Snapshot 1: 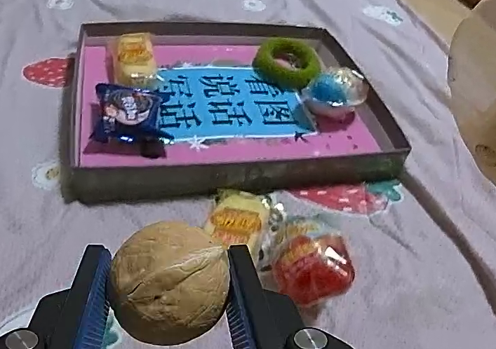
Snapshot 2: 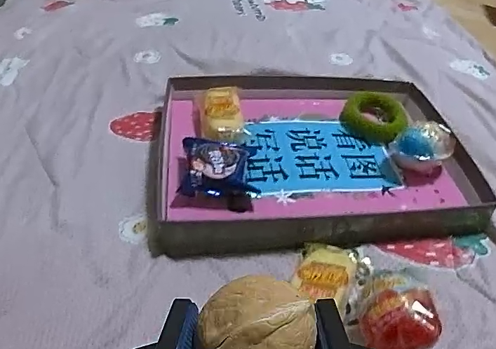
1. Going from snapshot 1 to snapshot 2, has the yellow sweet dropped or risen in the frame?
dropped
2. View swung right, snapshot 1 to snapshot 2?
no
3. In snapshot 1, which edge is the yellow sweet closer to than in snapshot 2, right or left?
left
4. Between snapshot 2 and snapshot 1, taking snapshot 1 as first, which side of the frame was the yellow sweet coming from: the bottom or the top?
the top
